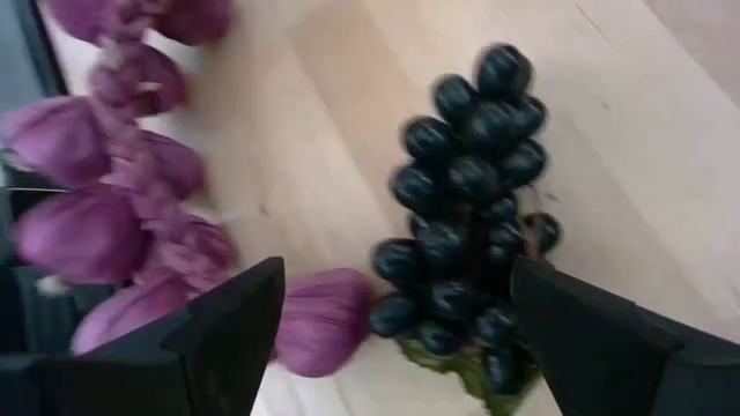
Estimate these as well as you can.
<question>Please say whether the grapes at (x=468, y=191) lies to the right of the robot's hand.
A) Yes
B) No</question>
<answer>A</answer>
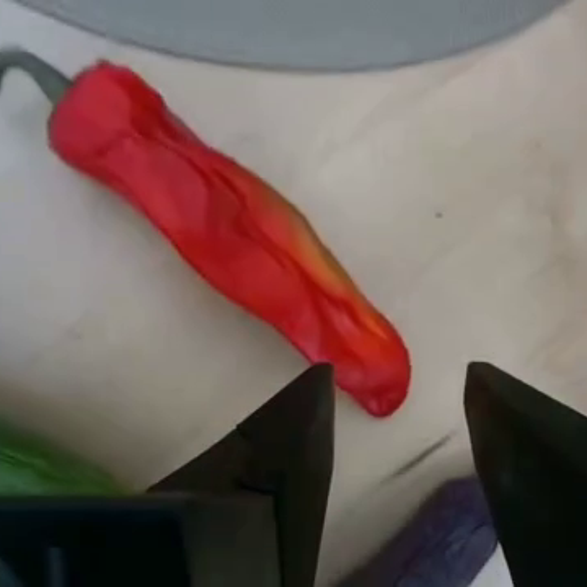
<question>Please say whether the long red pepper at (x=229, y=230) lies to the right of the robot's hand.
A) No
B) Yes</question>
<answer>A</answer>
